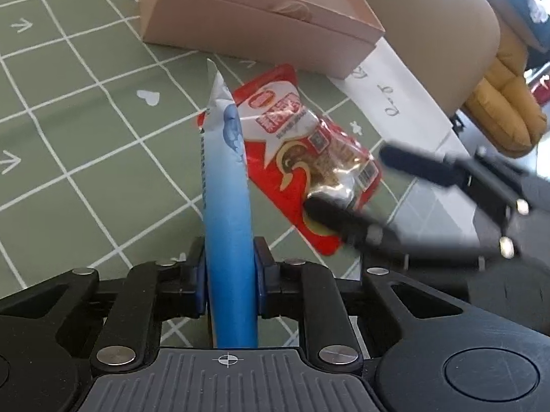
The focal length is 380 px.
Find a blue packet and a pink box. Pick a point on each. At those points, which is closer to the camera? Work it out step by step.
Blue packet: pixel (228, 205), depth ≈ 12.6 cm
Pink box: pixel (255, 18), depth ≈ 26.3 cm
Depths: 12.6 < 26.3
Closer: blue packet
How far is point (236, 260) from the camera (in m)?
0.12
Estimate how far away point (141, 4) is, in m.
0.28
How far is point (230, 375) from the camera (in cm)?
5.6
